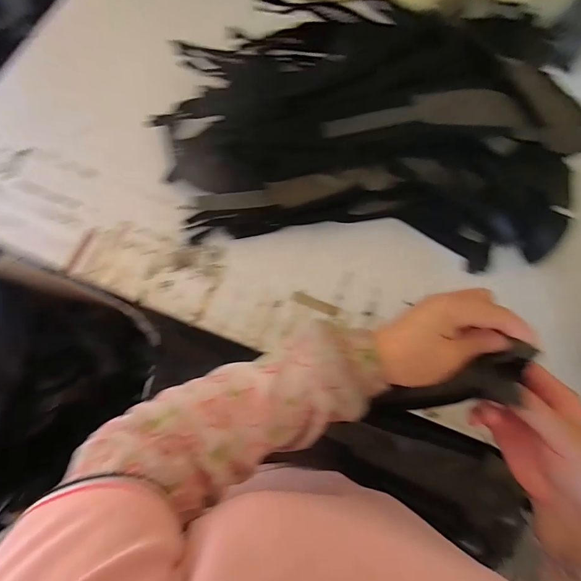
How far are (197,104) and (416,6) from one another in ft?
1.295

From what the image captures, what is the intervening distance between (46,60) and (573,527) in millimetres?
932

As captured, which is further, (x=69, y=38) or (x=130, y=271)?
(x=69, y=38)

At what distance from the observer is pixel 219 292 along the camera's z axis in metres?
0.481

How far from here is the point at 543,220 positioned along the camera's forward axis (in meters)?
0.475

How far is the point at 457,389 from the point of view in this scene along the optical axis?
0.311 metres

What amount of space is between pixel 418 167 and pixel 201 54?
0.360 metres

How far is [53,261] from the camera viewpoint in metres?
0.475

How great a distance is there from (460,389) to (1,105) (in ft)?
2.467

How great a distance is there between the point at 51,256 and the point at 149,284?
5.29 inches

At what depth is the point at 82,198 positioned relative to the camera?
0.521 m

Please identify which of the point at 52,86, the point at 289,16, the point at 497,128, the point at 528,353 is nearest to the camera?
the point at 528,353

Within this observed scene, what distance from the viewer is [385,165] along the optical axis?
0.487 metres

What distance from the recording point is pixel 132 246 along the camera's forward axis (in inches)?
19.37

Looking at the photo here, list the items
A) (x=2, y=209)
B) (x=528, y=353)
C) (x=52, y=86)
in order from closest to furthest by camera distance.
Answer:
(x=528, y=353)
(x=2, y=209)
(x=52, y=86)

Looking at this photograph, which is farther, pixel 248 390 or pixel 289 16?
pixel 289 16

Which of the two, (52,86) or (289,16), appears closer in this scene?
(289,16)

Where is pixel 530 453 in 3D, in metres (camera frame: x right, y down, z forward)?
(0.200, 0.136, 0.297)

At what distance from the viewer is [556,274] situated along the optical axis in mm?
495

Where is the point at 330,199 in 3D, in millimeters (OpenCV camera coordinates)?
(55, -124, 480)

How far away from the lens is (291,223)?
499 millimetres

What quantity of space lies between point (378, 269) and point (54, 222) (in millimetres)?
457

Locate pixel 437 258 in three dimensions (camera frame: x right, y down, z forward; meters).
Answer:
(0.210, -0.046, 0.503)
